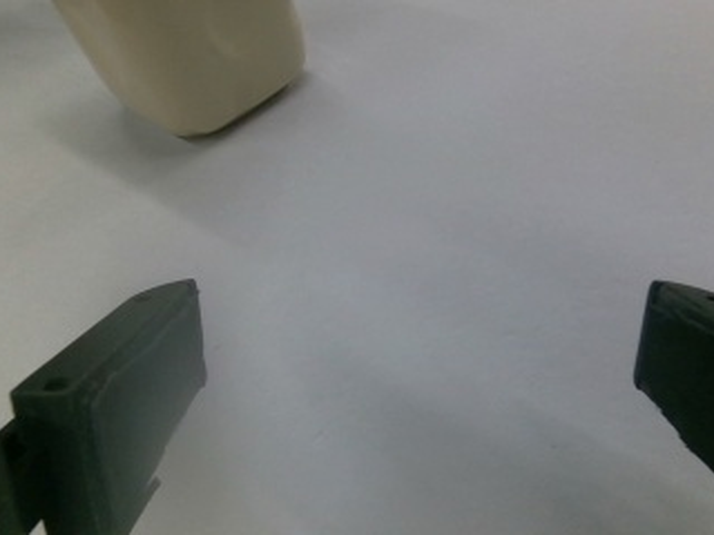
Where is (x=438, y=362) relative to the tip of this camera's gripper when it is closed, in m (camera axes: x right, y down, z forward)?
(0.011, 0.021, 0.026)

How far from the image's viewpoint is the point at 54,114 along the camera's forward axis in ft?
0.829

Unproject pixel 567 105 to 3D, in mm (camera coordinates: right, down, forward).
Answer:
(89, -68, 201)

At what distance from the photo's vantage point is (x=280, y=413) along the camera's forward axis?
5.36 inches

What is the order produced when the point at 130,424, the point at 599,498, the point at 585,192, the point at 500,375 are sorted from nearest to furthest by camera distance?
the point at 130,424 < the point at 599,498 < the point at 500,375 < the point at 585,192

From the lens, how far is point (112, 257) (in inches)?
7.21

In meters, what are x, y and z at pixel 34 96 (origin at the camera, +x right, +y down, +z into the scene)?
(-0.174, -0.093, 0.267)

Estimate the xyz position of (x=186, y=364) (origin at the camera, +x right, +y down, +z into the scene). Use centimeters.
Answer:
(-3.1, 1.8, 8.9)

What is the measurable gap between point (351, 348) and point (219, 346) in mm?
42

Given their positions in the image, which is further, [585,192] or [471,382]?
[585,192]

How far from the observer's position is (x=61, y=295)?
0.176 m

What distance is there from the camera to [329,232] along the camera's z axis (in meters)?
0.175

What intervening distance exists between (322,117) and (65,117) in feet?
0.446

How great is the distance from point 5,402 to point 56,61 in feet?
0.739

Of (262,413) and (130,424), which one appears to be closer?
(130,424)

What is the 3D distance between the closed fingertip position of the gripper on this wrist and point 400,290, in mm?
43

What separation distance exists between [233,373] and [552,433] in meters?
0.091

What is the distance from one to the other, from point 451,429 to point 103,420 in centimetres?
8.9

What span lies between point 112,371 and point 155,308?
0.018m

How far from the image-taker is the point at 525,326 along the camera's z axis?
14.1 cm

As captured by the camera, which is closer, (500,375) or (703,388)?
(703,388)

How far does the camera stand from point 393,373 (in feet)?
0.454

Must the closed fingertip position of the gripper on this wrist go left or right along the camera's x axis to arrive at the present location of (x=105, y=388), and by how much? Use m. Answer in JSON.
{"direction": "left", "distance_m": 0.045}

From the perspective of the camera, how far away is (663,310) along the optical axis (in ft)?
0.253

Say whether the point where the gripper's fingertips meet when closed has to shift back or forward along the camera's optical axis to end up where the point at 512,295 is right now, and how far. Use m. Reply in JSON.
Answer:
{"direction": "forward", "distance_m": 0.036}

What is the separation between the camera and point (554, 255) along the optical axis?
0.507ft

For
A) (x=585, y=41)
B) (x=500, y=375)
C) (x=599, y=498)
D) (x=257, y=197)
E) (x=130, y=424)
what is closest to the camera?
(x=130, y=424)
